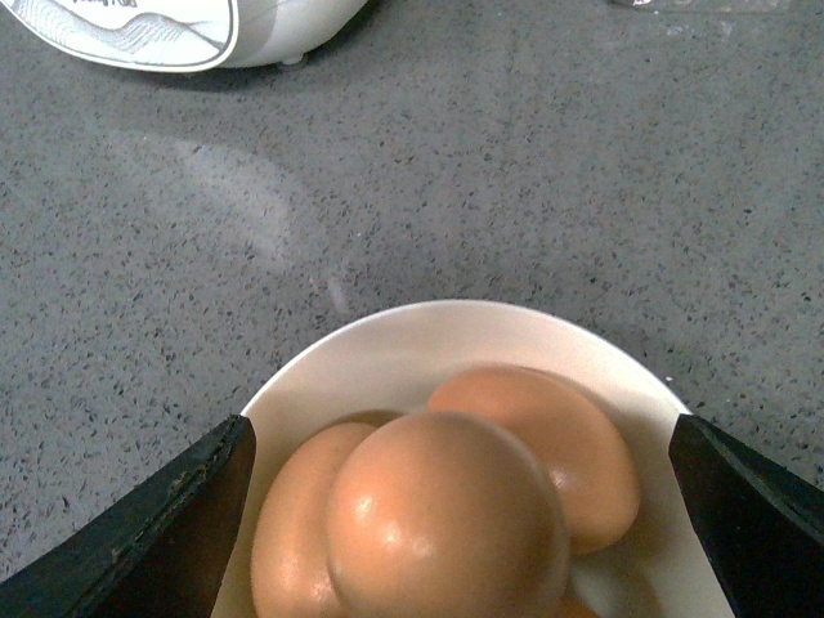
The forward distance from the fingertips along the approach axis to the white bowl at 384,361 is 3.6 centimetres.
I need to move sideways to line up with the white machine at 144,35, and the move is 13.8 centimetres left.
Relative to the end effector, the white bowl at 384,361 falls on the left.
